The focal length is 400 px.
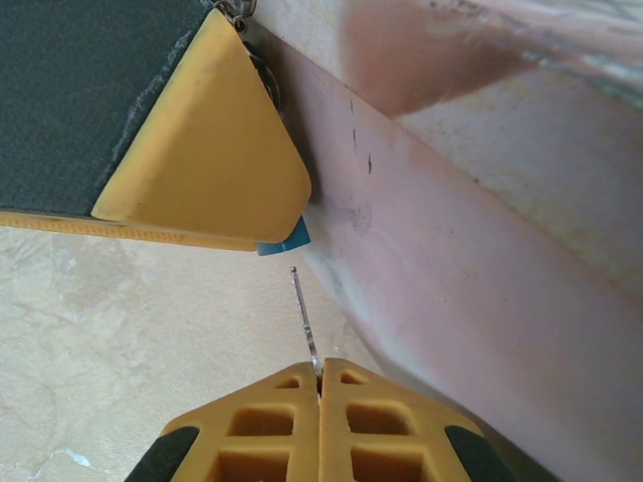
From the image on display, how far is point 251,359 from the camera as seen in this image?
174mm

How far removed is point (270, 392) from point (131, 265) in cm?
16.9

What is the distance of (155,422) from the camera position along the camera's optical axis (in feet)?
0.557

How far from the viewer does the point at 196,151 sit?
0.061 metres

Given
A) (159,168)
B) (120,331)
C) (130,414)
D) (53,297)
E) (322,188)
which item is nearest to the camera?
(159,168)

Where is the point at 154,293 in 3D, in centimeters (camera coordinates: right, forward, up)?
(-8.5, 20.3, -2.8)

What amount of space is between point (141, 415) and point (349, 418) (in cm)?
13.9

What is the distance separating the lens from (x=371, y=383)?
0.263 ft

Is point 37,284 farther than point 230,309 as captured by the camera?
Yes

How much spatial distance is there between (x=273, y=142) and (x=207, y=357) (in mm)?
134

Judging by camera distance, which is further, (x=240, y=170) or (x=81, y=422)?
(x=81, y=422)

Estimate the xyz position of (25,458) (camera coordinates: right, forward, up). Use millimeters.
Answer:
(-130, 175, -98)

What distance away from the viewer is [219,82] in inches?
2.40

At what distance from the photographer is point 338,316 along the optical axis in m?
0.175

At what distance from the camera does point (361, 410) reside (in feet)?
0.239

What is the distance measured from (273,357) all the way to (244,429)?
0.101 m

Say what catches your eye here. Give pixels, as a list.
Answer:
- thin silvery metal key (303, 313)

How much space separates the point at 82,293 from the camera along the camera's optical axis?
214 mm
